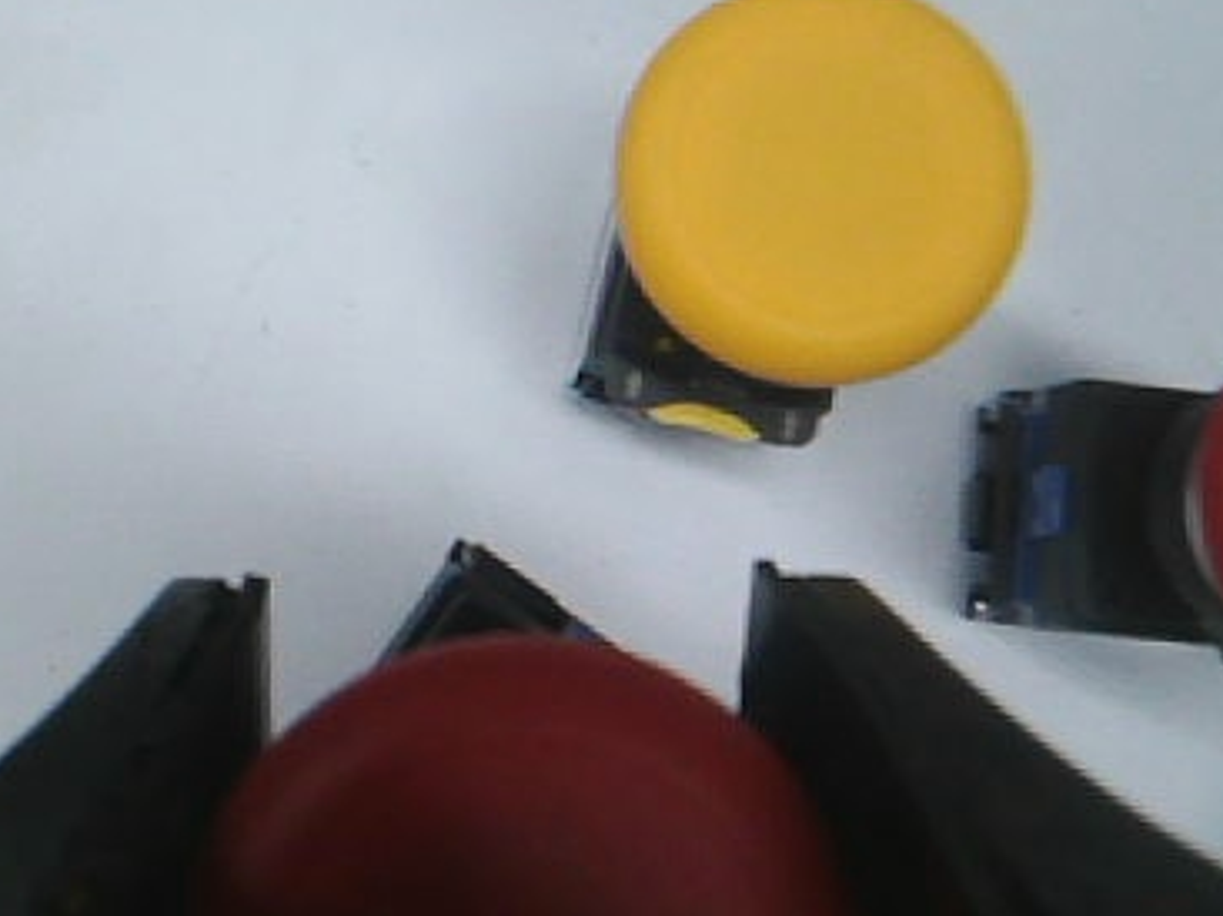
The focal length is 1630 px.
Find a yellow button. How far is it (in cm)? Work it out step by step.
Position in the image: (820, 158)
Opposite edges: (619, 182), (1027, 182)
Size in pixels = 1027 − 619 = 408 px
Actual size ≈ 3.7 cm
Distance = focal length × actual size ÷ size in pixels = 1630 × 3.7 ÷ 408 = 14.8 cm
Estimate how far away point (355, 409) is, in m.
0.221
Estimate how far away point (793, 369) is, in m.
0.150
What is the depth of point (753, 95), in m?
0.151
